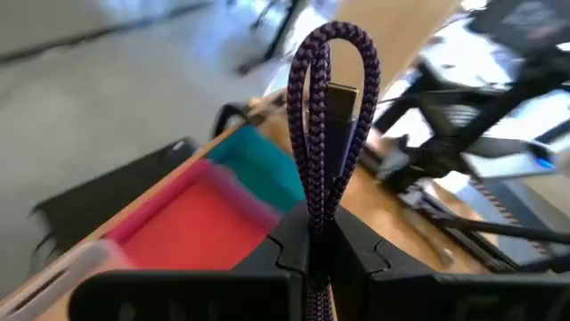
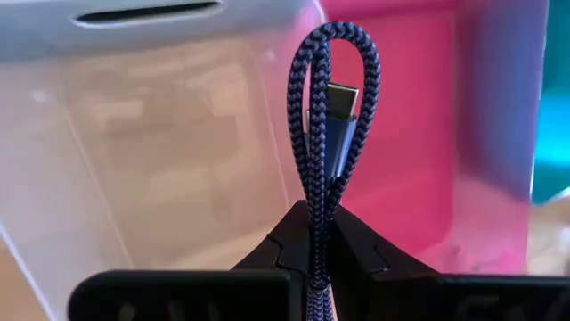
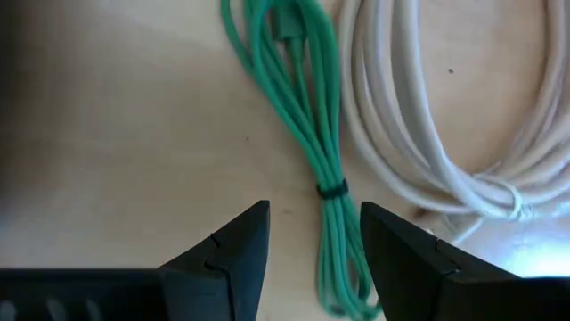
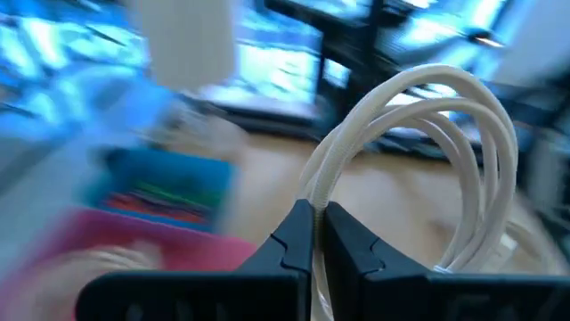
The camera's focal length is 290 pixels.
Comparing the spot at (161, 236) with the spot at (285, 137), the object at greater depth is the spot at (285, 137).
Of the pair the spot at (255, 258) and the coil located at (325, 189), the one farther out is the coil located at (325, 189).
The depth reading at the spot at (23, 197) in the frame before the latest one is 102 mm.
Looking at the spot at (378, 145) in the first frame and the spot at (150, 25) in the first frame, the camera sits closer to the spot at (378, 145) in the first frame.
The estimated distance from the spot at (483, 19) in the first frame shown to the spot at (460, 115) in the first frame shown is 304 mm.
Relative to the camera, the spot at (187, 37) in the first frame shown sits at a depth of 2115 mm.
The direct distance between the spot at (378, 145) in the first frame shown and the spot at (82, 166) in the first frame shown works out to 1279 mm.
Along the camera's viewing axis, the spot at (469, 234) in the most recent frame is 137 mm out.
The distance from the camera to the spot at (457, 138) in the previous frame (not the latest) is 146 mm.
